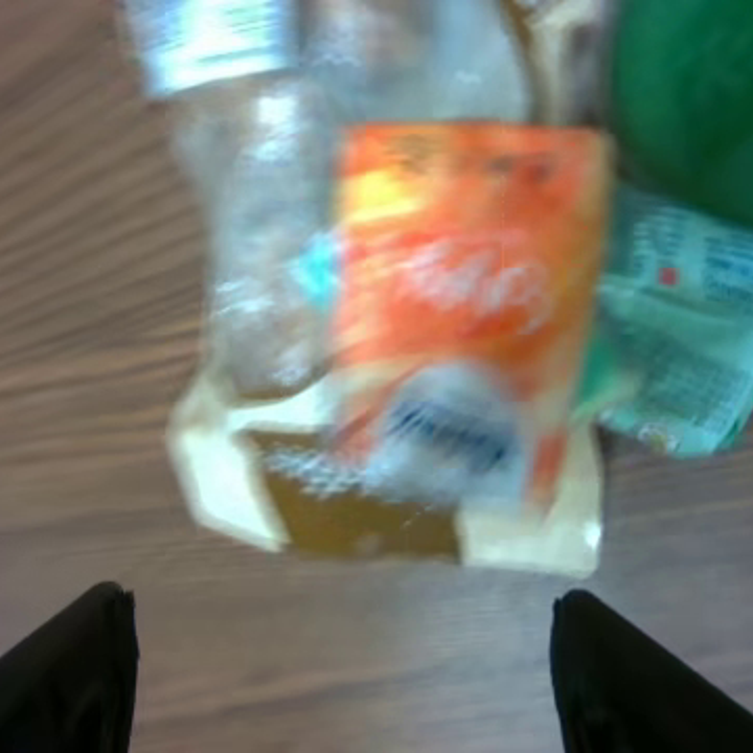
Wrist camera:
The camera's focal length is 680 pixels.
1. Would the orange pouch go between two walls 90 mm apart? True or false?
True.
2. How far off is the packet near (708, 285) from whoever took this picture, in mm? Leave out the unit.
175
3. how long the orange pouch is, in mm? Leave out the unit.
83
